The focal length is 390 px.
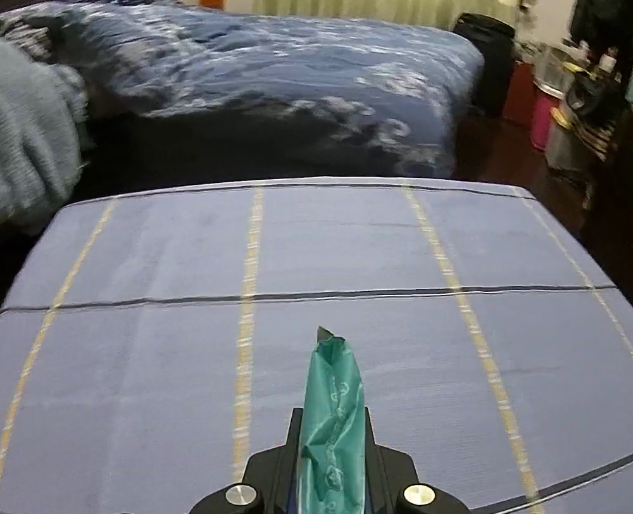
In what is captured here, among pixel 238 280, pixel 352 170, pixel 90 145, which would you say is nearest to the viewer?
pixel 238 280

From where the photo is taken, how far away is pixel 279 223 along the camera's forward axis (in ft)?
1.14

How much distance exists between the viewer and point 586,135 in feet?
4.83

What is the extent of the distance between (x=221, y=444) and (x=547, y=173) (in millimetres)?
2204

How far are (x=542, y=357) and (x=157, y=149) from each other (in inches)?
24.91

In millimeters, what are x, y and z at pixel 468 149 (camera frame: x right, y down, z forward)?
(802, -603, 1936)

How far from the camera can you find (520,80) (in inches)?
88.30

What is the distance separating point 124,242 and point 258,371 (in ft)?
0.62

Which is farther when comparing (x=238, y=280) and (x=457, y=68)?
(x=457, y=68)

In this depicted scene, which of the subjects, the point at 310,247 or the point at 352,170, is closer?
the point at 310,247

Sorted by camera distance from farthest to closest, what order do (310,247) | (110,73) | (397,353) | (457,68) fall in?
(457,68) → (110,73) → (310,247) → (397,353)

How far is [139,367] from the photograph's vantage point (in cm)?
21.9

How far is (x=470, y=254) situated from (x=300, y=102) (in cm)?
33.5

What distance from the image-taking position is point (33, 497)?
0.463 feet

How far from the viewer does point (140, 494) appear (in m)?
0.16

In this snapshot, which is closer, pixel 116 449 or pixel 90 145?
pixel 116 449

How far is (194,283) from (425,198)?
0.25 metres

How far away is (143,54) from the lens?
23.25 inches

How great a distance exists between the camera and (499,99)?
239.6 centimetres

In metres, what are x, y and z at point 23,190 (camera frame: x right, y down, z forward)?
(-0.420, -0.115, 0.439)

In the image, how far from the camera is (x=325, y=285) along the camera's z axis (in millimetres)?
285

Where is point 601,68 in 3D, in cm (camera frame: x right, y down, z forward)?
(133.4, -98.9, 134.2)

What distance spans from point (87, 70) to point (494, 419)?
796mm
